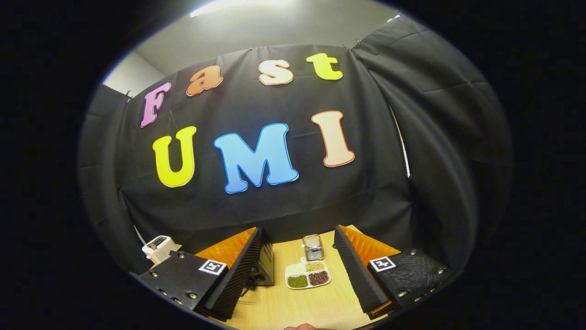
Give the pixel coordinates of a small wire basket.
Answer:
(313, 246)

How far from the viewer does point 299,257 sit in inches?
20.15

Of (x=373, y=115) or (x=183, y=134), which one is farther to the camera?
(x=373, y=115)

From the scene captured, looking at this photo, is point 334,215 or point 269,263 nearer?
point 269,263

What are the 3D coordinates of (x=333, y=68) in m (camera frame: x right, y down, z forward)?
(0.254, -0.734, 0.721)

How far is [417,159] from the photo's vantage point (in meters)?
0.620

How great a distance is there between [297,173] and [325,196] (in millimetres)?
187

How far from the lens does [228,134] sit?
0.607m

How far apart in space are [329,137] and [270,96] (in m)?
0.377

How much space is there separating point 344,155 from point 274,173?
35.1cm

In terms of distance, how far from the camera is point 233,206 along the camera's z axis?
60.8 cm

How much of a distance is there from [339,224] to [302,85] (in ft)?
2.822

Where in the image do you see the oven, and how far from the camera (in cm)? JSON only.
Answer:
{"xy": [264, 270], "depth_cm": 33.4}

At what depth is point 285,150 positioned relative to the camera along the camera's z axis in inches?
25.57

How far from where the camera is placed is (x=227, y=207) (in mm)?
603

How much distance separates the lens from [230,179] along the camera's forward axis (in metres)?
0.604

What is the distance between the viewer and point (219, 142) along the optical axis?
1.963 feet

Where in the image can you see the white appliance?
[157, 247]

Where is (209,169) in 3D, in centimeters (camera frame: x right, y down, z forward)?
(-38.4, 0.7, 59.2)

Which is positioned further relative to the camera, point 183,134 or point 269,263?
point 183,134
